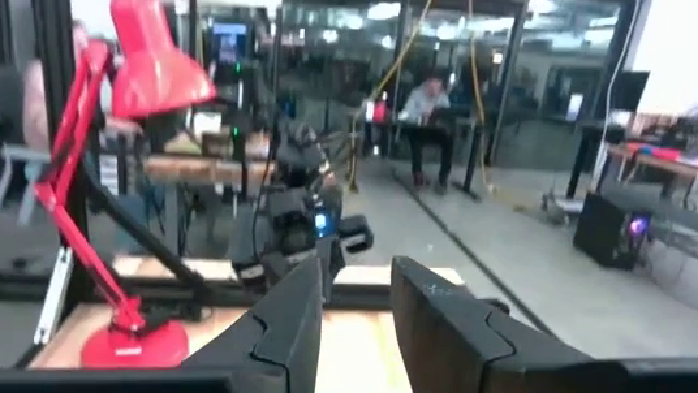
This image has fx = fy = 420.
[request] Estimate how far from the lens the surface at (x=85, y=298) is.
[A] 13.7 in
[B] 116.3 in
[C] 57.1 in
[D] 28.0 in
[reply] D
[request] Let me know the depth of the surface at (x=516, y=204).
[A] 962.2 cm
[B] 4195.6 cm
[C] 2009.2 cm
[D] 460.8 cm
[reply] D
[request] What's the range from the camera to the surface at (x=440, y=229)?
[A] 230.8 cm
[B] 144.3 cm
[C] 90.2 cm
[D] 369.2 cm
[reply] D
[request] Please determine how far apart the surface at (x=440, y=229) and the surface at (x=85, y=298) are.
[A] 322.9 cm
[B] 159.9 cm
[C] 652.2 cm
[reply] A
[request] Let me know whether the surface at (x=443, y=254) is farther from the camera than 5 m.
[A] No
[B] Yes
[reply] A
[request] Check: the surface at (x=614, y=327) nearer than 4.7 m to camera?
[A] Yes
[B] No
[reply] A
